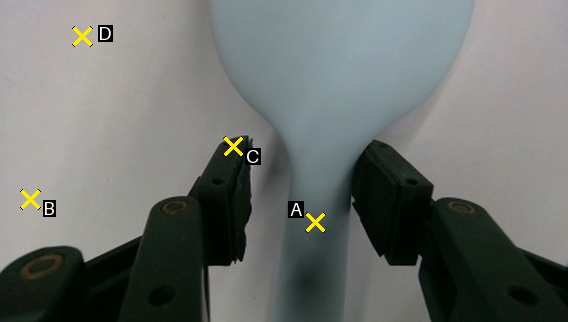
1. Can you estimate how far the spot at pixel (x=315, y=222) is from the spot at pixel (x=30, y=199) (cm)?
13.8 cm
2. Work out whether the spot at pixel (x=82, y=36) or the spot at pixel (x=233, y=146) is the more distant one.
the spot at pixel (x=82, y=36)
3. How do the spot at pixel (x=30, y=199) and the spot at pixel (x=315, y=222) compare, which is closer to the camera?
the spot at pixel (x=315, y=222)
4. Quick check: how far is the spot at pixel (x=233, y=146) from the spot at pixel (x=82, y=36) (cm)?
8.6 cm
